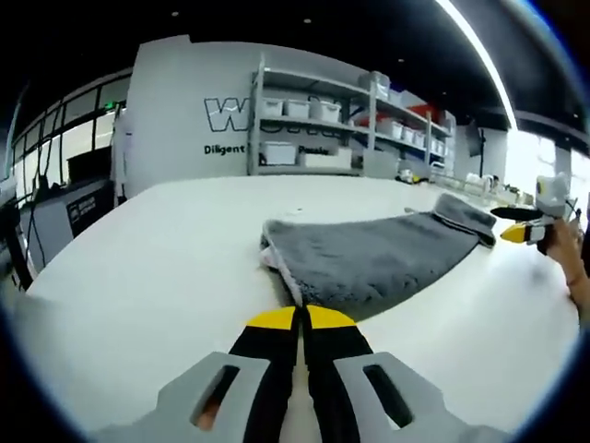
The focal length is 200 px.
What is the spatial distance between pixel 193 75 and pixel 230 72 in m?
0.513

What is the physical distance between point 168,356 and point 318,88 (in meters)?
2.841

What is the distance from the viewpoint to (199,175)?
224.4 centimetres

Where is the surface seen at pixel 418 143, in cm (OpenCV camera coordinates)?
(211.6, -137.3, 282.1)

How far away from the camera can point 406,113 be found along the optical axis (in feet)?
8.589

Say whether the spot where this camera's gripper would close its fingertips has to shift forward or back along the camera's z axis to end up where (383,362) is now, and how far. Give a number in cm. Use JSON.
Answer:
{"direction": "back", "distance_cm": 6.3}

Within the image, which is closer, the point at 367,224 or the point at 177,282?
the point at 177,282

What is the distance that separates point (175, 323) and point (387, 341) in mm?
157

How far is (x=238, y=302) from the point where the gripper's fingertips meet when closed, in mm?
56

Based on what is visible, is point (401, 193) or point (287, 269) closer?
point (287, 269)

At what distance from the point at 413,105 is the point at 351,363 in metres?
4.860

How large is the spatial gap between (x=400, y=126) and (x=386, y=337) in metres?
3.273

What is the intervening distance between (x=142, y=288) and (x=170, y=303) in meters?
0.043

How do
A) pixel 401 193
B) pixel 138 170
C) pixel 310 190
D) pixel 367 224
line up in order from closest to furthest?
pixel 367 224 → pixel 310 190 → pixel 401 193 → pixel 138 170

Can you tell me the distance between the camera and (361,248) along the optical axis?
0.227 metres

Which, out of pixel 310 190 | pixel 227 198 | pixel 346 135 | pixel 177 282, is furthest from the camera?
pixel 346 135

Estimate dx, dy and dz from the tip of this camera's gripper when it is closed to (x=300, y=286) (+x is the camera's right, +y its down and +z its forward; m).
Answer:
(0.003, 0.000, 0.020)

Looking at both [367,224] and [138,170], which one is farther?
[138,170]

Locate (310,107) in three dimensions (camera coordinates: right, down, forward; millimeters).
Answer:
(135, -1377, 2100)

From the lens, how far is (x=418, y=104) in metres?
3.305

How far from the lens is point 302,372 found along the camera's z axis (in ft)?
0.297

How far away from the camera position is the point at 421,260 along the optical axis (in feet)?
0.677

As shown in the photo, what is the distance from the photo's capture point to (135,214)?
330 mm

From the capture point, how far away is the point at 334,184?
0.775 meters

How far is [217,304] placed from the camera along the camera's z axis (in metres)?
0.141

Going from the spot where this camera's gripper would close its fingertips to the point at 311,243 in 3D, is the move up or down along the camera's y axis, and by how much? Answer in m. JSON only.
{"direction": "up", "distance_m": 0.026}

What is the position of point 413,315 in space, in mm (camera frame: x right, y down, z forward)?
(98, 81, 133)
